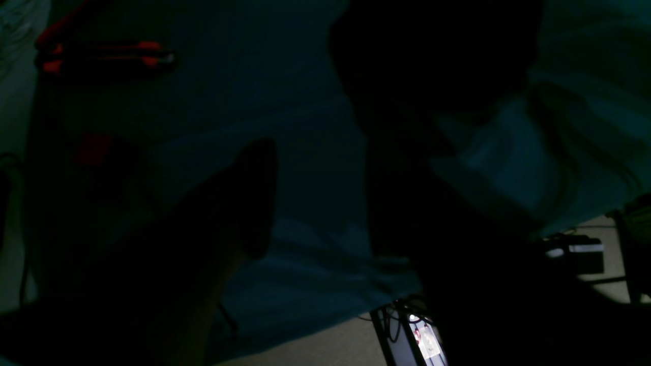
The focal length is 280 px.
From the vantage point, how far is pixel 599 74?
0.264 metres

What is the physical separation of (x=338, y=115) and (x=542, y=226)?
0.203 m

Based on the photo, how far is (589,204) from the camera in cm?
23.4

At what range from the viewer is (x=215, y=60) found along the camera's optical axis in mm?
290

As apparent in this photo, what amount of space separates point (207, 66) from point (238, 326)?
0.833ft

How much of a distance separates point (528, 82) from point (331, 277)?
26.3 centimetres

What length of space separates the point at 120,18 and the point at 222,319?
1.144 feet

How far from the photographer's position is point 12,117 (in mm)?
267

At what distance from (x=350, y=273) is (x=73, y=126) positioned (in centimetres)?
30.1

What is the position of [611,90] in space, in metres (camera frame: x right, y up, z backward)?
(0.265, 0.090, -0.256)

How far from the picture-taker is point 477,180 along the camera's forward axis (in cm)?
24.3

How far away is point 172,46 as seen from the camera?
29.7 centimetres

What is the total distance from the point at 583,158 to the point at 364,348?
84.6 centimetres

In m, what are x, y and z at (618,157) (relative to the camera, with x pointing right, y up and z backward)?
(0.252, 0.025, -0.237)

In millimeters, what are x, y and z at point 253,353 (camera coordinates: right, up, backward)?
(-61, -132, -216)

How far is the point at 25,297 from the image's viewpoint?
229 mm

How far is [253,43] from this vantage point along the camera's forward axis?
0.296 meters

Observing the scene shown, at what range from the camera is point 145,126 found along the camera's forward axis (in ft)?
0.889
